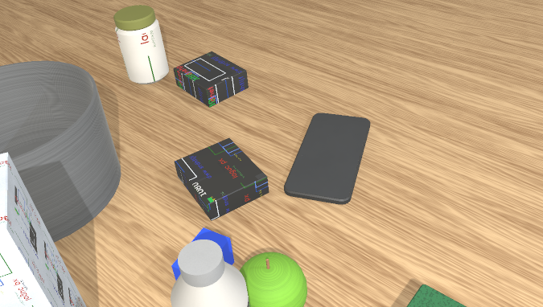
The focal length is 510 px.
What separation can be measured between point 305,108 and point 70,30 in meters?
0.512

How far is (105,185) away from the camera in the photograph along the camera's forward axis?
561 millimetres

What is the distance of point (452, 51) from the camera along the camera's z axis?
2.556 ft

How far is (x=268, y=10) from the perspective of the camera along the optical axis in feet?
3.096

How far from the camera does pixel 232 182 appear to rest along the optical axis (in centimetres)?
54.6

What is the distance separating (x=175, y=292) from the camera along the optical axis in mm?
356

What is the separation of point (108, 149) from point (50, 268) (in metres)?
0.229

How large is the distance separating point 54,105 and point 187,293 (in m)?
0.396

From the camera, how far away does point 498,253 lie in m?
0.481

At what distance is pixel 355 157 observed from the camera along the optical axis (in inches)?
23.19

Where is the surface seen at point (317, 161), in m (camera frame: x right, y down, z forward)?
(0.053, 0.010, 0.588)

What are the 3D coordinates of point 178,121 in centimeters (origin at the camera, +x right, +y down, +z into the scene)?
(-12.5, -4.3, 68.4)

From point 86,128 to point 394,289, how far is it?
1.101ft

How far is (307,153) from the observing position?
1.971ft
